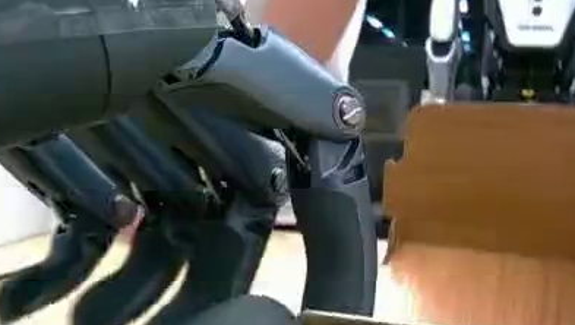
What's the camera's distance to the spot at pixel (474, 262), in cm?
The camera is 25.4 cm from the spot at pixel (474, 262).

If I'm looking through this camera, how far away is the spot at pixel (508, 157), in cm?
Maybe 25.3 cm.

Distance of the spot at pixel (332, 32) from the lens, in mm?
658 mm from the camera.

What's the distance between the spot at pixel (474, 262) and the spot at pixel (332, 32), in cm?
Around 43.9 cm, point to point.

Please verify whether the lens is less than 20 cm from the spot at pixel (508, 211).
no

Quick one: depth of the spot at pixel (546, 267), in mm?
Around 248 mm.

